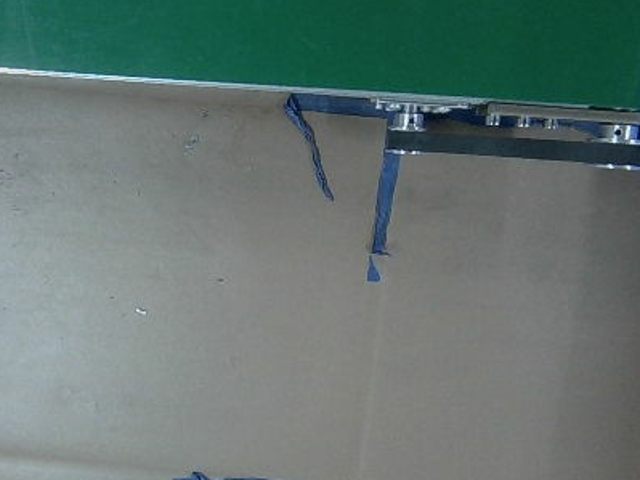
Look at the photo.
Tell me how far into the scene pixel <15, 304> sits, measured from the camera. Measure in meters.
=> 0.446 meters
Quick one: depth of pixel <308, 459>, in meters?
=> 0.466 meters
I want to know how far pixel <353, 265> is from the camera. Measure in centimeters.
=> 45.1 centimeters
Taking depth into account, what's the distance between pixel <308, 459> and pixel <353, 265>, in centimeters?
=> 12.6 centimeters
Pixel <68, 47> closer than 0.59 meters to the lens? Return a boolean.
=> true
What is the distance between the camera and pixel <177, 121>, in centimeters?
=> 43.6 centimeters
